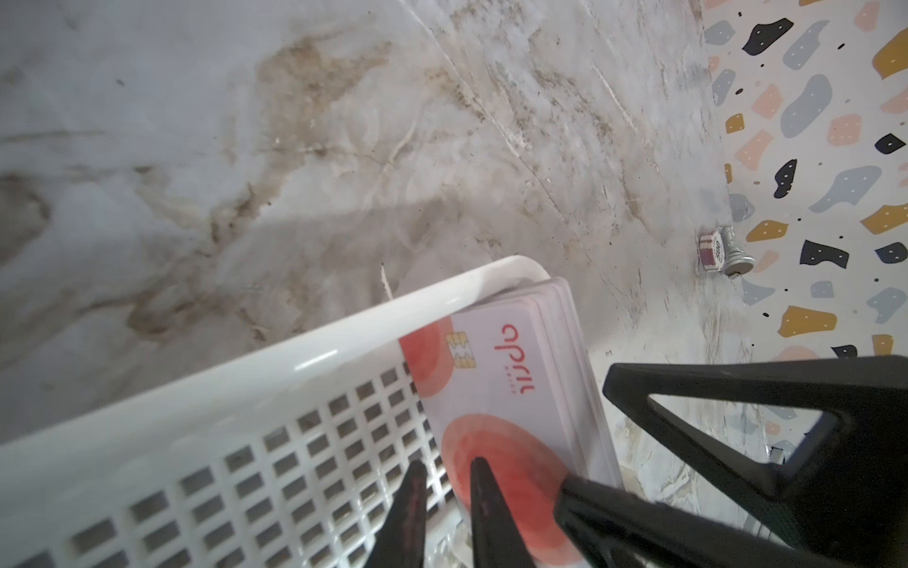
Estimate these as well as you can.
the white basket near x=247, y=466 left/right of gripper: Left.
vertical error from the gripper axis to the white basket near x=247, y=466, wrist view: Up: 0.9 cm.
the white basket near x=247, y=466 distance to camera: 8.9 cm.
